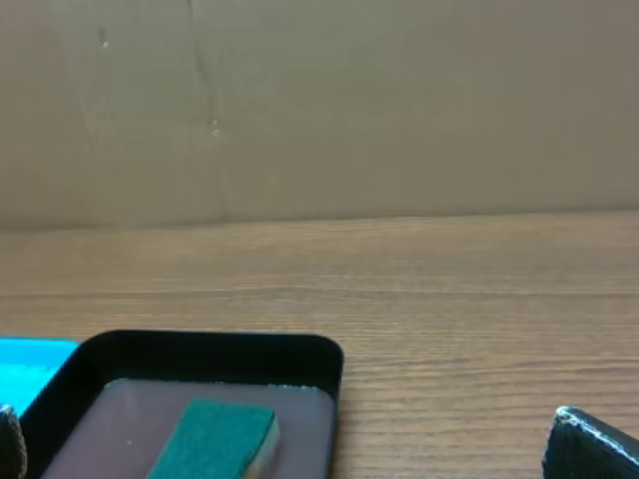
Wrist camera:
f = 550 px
The camera's distance to point (x=66, y=66) comes out to five hundred seventy-seven millimetres.
Measured from the camera, point (x=532, y=333) is four hundred twenty millimetres away.
By my estimate, point (x=259, y=236) is six hundred twelve millimetres from the camera.
The estimated depth of point (x=46, y=461) from the camera is three hundred twenty millimetres.
Checking point (x=241, y=189) against point (x=187, y=358), the one with less depth is point (x=187, y=358).
